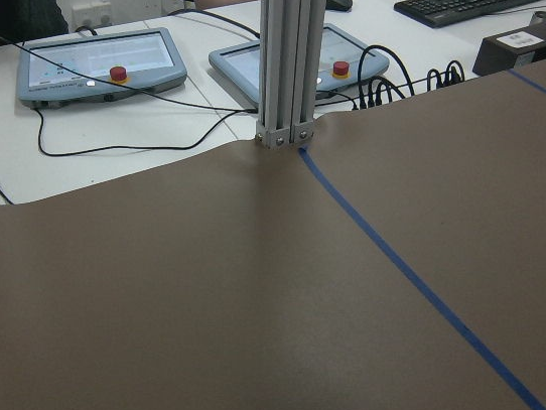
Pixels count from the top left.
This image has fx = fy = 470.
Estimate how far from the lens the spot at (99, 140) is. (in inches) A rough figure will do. Around 30 in.
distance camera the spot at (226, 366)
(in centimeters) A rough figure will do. Around 36 cm.
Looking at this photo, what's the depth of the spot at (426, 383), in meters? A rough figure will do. Around 0.36 m.
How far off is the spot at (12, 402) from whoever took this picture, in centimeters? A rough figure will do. Around 33 cm.
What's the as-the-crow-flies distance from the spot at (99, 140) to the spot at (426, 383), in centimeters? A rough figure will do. Around 61 cm.
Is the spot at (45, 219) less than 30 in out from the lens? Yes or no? Yes.
